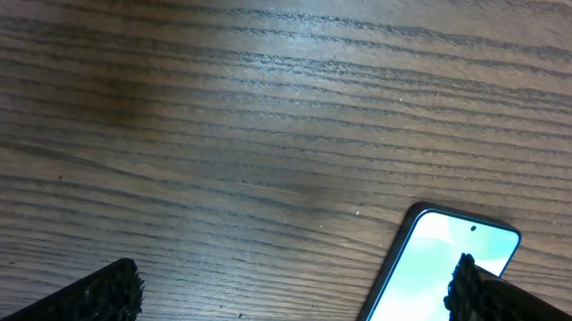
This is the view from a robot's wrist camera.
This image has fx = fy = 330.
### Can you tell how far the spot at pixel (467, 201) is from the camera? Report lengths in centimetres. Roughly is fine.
17 centimetres

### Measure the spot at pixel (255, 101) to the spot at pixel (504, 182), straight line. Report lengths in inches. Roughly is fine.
6 inches

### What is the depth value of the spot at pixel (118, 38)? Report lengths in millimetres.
118 millimetres

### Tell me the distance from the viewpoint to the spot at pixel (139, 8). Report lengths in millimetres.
116 millimetres

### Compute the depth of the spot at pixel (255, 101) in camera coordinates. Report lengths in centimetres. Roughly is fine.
13 centimetres

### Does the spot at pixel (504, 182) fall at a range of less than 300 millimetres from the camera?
yep

